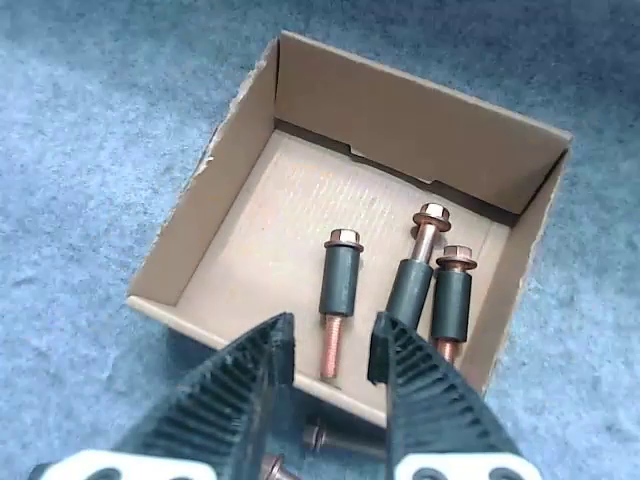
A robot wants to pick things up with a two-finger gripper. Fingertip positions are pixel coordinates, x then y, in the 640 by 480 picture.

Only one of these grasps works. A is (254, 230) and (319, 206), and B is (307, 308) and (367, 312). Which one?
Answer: B

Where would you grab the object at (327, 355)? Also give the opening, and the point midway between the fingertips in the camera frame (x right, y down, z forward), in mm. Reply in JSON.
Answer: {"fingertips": [[349, 225], [353, 389]], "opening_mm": 85, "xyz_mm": [10, 33, 234]}

